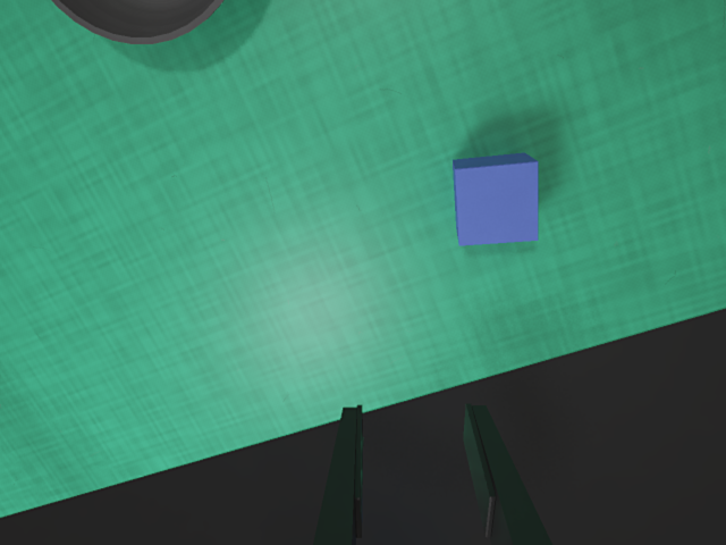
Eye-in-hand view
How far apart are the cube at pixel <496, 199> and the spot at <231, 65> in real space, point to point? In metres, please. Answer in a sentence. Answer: The segment joining the cube at pixel <496, 199> and the spot at <231, 65> has a length of 0.151 m.
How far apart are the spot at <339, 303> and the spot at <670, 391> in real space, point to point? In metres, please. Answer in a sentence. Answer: The segment joining the spot at <339, 303> and the spot at <670, 391> has a length of 0.988 m.
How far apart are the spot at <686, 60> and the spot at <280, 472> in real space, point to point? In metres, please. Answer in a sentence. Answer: The segment joining the spot at <686, 60> and the spot at <280, 472> has a length of 1.198 m.
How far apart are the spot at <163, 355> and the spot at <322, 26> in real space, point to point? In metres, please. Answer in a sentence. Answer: The segment joining the spot at <163, 355> and the spot at <322, 26> has a length of 0.219 m.
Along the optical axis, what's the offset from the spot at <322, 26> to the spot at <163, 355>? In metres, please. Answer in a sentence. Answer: Behind the spot at <322, 26>, at a greater camera distance, sits the spot at <163, 355>, by 0.076 m.
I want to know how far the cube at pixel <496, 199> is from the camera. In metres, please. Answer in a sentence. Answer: The cube at pixel <496, 199> has a depth from the camera of 0.230 m.
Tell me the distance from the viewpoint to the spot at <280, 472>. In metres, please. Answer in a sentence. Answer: From the viewpoint of this photo, the spot at <280, 472> is 1.223 m away.
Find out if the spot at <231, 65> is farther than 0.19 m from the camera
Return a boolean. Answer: True
